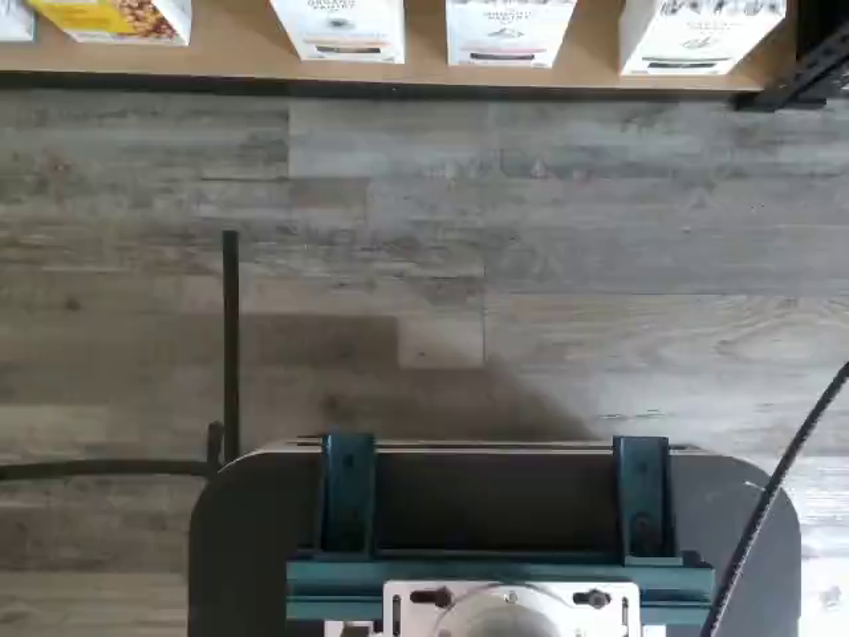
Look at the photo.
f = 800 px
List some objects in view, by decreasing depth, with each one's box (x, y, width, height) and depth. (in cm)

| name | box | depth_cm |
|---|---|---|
| white box | [446, 0, 131, 68] | 81.7 |
| white box | [620, 0, 167, 76] | 79.7 |

